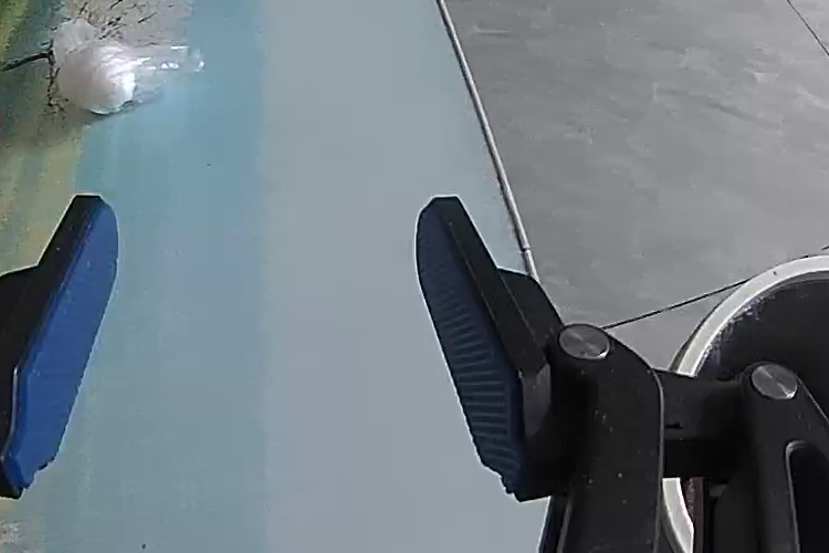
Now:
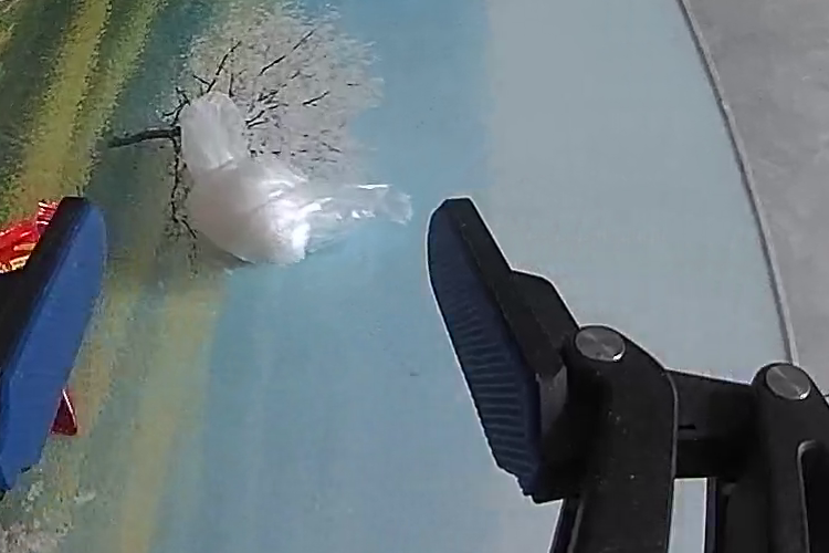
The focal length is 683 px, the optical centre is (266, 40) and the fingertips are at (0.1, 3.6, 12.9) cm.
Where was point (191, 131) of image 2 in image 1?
[60, 43]
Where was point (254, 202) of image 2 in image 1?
[95, 62]
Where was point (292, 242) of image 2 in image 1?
[122, 87]
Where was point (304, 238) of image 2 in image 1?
[131, 84]
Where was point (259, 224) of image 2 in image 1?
[98, 76]
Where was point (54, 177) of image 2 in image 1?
out of view
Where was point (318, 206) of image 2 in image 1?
[140, 62]
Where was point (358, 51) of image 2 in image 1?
out of view
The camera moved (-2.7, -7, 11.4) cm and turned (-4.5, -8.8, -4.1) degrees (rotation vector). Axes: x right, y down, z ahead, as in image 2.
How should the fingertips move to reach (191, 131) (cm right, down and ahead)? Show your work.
Match in image 1: (60, 43)
Lens distortion: small
Without the rotation = (60, 43) rotated by (4.5, 8.8, 4.1) degrees = (172, -21)
Disparity in y = -21 - 131 = -152 px
Pixels from centre = -21 - 40 = -61 px
Depth = (focal length * move down - pixels from centre * move ahead) / disparity = (683 * (-7) - (-61) * 11.4) / (-152) = (-4781 - (-695.4)) / (-152) = -4085.6 / (-152) = 26.9 cm
Right of the camera = (x - centre x) * depth / focal length = (191 - 266) * 26.9 / 683 = -3.0 cm
Down from the camera = (y - centre y) * depth / focal length = (131 - 40) * 26.9 / 683 = 3.6 cm
Offset = (right, down, depth) - fingertips = (-3.0, 3.6, 26.9) - (0.1, 3.6, 12.9) = (-3.1, 0.0, 14.0) cm
Between the fingers? no
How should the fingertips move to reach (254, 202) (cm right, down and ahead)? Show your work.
Match in image 1: (95, 62)
Lens distortion: small
Without the rotation = (95, 62) rotated by (4.5, 8.8, 4.1) degrees = (204, 0)
Disparity in y = 0 - 202 = -202 px
Pixels from centre = 0 - 40 = -40 px
Depth = (focal length * move down - pixels from centre * move ahead) / disparity = (683 * (-7) - (-40) * 11.4) / (-202) = (-4781 - (-456)) / (-202) = -4325 / (-202) = 21.4 cm
Right of the camera = (x - centre x) * depth / focal length = (254 - 266) * 21.4 / 683 = -0.4 cm
Down from the camera = (y - centre y) * depth / focal length = (202 - 40) * 21.4 / 683 = 5.1 cm
Offset = (right, down, depth) - fingertips = (-0.4, 5.1, 21.4) - (0.1, 3.6, 12.9) = (-0.5, 1.5, 8.5) cm
Between the fingers? no
